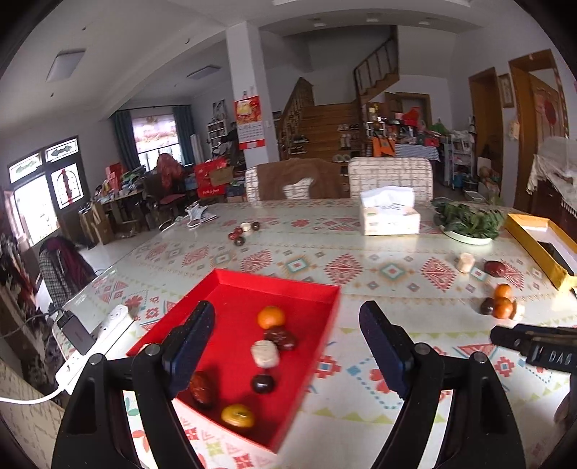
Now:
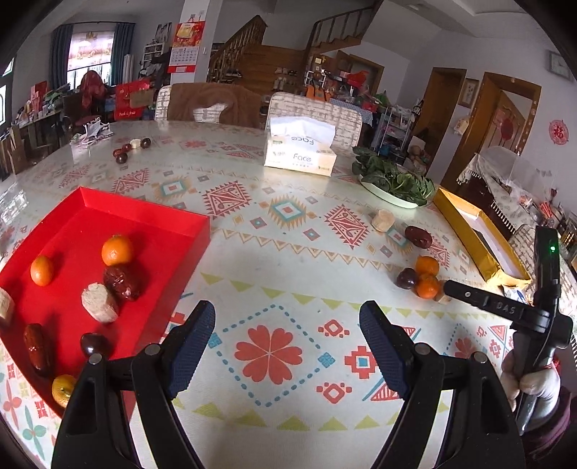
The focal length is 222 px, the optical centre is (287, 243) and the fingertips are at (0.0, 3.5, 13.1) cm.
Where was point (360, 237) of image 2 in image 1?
[449, 281]
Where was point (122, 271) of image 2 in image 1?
[281, 330]
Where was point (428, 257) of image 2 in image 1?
[503, 284]
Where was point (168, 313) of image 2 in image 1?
[319, 356]
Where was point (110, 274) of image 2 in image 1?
[272, 334]
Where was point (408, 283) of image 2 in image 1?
[488, 310]
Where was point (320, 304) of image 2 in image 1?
[426, 337]
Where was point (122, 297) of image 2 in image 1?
[284, 348]
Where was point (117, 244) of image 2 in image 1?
[273, 312]
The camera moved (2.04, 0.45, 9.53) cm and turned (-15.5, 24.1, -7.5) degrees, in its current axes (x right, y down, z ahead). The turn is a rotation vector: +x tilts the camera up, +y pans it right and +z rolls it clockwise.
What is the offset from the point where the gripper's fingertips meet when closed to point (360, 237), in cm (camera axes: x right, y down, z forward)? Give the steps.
Same point in image 1: (449, 281)
Lens distortion: too large to triangulate
Estimated depth ≈ 30.8 cm
Right of the camera ≈ 10.5 cm
Down from the camera ≈ -0.8 cm
Offset = (right, down, depth) - fingertips = (10.5, -0.8, 30.8) - (0.0, 3.5, 13.1) = (10.5, -4.3, 17.7) cm
Between the fingers? no
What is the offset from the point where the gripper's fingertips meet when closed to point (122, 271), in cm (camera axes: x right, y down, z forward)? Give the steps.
Same point in image 1: (281, 330)
Lens distortion: too large to triangulate
Estimated depth ≈ 15.4 cm
Right of the camera ≈ -14.5 cm
Down from the camera ≈ 2.4 cm
Offset = (right, down, depth) - fingertips = (-14.5, 2.4, 15.4) - (0.0, 3.5, 13.1) = (-14.5, -1.1, 2.3) cm
Between the fingers? no
